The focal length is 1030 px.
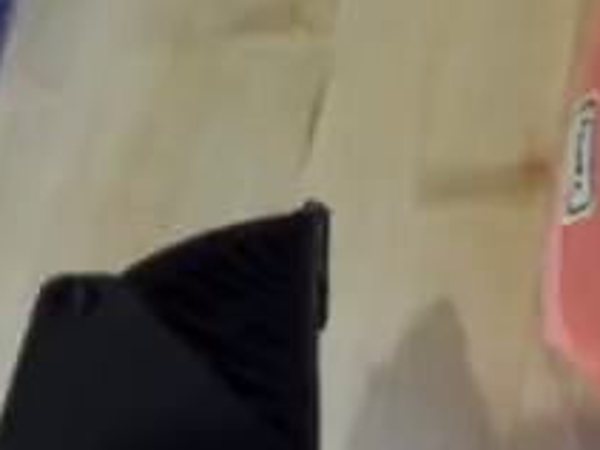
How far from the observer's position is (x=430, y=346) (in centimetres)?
34.8

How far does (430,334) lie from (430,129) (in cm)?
7.4

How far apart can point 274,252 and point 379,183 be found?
23.0 cm

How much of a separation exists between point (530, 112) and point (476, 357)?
0.286 feet

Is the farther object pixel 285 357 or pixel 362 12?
pixel 362 12

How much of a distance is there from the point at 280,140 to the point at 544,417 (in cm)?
13.9

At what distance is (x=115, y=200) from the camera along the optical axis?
1.338ft

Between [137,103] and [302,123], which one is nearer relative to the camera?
[302,123]

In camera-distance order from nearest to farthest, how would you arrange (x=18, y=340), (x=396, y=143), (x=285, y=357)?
(x=285, y=357) → (x=396, y=143) → (x=18, y=340)

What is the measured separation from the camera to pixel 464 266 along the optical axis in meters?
0.35

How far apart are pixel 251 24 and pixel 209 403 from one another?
1.035ft

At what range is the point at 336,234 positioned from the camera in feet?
1.22

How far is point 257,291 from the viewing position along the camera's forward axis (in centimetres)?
13.5

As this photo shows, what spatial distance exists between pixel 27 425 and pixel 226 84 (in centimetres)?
30.4

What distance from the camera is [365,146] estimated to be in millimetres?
377

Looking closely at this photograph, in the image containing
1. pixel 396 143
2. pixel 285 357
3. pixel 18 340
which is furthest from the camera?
pixel 18 340

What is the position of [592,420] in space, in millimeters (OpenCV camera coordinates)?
(91, 60, 324)

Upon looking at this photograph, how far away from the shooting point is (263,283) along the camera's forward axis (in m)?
0.14

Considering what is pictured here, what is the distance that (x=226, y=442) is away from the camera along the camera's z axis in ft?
0.35

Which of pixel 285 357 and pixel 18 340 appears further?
pixel 18 340

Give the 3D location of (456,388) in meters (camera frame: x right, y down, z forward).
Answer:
(0.051, 0.053, 0.341)

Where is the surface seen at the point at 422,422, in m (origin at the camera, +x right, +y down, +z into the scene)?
(0.040, 0.064, 0.342)

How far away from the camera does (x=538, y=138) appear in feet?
1.17
